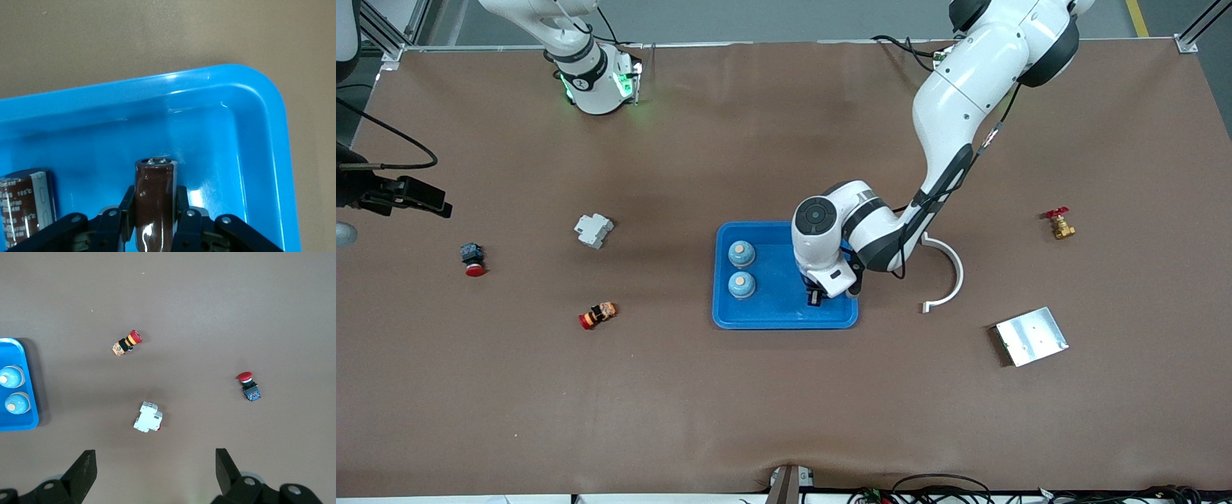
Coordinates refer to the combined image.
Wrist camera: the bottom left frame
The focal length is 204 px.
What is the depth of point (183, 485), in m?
0.66
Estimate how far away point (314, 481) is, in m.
0.65
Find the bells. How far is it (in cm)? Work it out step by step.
Location: (11, 378)
Opposite edges: (12, 366), (12, 388)
Apparent span = 388 - 366 = 22 px
Real span ~ 6.1 cm
Depth = focal length * real span / apparent span = 204 * 6.1 / 22 = 56.6 cm
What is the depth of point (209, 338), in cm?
55.4
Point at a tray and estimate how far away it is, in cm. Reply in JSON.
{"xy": [21, 423], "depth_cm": 59.7}
